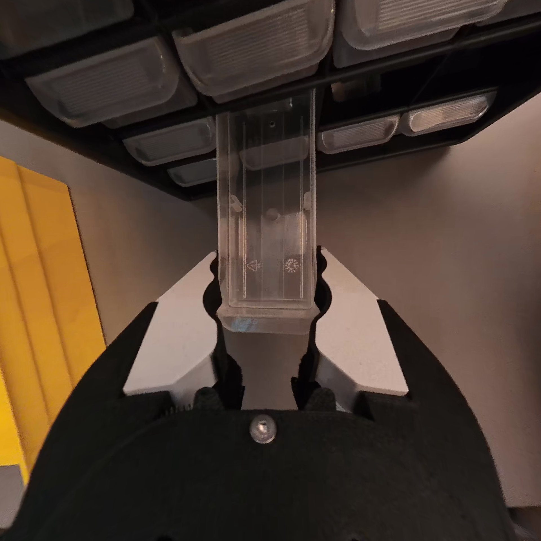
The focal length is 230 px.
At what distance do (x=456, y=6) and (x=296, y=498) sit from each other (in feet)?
0.48

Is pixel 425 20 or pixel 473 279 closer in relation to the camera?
pixel 425 20

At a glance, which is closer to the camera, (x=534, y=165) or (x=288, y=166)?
(x=288, y=166)

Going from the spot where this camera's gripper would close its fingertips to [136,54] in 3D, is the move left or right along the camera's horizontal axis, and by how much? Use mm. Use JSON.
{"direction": "left", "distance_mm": 48}

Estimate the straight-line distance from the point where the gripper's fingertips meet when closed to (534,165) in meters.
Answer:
0.25

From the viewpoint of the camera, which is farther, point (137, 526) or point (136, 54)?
point (136, 54)

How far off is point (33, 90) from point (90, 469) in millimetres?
130

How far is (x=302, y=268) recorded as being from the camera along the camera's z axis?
0.457 ft

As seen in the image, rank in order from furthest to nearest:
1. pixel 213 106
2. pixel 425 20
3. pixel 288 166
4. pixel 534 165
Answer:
pixel 534 165 > pixel 288 166 > pixel 213 106 > pixel 425 20

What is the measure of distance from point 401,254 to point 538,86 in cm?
12.9

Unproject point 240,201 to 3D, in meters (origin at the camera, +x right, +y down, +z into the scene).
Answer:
(-0.019, -0.044, 0.143)

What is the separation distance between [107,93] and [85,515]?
12.8cm

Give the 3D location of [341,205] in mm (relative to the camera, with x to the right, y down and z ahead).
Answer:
(70, -63, 222)

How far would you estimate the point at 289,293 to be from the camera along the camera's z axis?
0.14 meters

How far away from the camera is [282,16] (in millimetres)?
76

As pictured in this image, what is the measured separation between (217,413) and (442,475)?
1.91 inches

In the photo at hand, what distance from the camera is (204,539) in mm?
37

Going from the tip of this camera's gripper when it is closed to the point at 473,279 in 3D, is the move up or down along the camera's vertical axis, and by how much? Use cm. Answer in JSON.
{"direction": "down", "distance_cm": 2.3}

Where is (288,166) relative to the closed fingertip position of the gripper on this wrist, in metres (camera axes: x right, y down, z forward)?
(0.012, -0.050, -0.013)

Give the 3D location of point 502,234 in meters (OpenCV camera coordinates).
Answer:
(0.212, -0.033, 0.207)

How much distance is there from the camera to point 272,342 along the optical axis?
24.1 centimetres

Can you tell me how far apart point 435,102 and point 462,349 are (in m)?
0.21

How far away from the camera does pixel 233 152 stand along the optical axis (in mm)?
139

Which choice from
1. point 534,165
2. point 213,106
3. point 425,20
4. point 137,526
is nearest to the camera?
point 137,526

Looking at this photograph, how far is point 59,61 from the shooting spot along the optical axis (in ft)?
0.26

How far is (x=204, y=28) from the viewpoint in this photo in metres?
0.08

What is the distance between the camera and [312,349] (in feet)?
0.24
